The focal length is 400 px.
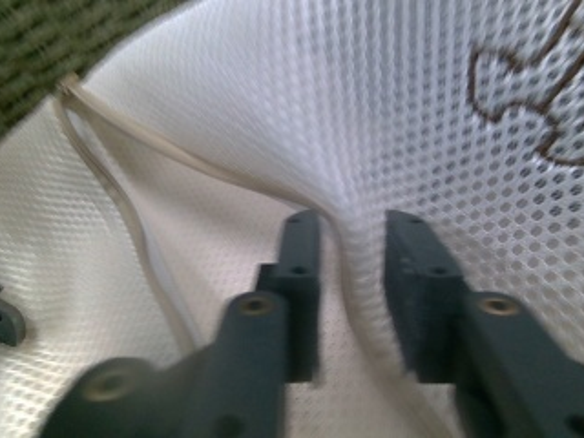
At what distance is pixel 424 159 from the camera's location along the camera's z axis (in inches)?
4.16

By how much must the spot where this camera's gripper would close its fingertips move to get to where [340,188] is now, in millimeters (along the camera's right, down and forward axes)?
(-2, -15, 5)

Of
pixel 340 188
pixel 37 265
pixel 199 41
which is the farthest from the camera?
pixel 37 265

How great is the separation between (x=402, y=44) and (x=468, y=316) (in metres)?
0.07

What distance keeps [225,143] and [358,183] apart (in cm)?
5.0

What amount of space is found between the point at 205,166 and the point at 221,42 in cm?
4.1

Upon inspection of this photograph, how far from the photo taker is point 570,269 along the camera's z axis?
0.09m

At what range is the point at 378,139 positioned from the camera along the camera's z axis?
0.11 metres

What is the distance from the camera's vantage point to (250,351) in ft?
0.20

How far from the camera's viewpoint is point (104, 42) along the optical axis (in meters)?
0.23

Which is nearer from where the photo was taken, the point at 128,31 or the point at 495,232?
the point at 495,232

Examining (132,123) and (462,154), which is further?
(132,123)

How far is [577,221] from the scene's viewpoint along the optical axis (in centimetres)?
8.5

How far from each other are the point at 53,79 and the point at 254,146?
0.17 meters

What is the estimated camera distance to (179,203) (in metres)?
0.15

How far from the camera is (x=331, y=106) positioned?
115 mm

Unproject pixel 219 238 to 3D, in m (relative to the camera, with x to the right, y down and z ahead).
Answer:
(-0.025, 0.007, 0.144)

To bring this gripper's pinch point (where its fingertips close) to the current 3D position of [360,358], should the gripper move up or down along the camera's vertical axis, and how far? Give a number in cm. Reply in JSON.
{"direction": "down", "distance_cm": 2.7}

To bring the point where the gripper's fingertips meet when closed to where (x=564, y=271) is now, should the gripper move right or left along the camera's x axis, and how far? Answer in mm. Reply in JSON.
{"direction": "right", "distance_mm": 47}

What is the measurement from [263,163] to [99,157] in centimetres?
8.4

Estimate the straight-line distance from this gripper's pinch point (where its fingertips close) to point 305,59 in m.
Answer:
0.05

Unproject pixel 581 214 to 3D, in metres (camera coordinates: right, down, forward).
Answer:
(0.065, -0.001, 0.084)

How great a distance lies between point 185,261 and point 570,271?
116mm

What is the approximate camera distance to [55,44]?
0.22m

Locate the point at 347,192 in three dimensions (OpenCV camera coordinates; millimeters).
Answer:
(16, -8, 116)

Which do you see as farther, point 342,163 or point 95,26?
point 95,26

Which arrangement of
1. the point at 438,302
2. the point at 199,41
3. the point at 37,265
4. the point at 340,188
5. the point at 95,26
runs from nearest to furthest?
1. the point at 438,302
2. the point at 340,188
3. the point at 199,41
4. the point at 37,265
5. the point at 95,26
